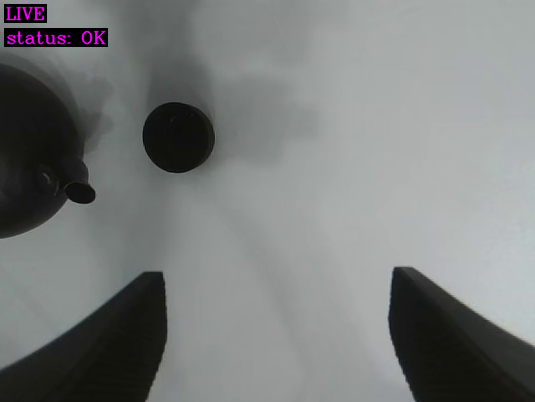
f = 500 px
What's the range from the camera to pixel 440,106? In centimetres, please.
32

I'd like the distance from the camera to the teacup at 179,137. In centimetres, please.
35

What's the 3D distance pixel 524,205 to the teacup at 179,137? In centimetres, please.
23

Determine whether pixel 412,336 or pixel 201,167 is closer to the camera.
pixel 412,336

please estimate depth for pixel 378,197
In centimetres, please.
34

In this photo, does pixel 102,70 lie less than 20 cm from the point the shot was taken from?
No.

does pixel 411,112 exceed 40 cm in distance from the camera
No.

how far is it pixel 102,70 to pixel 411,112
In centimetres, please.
22

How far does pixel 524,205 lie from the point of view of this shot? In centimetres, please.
32

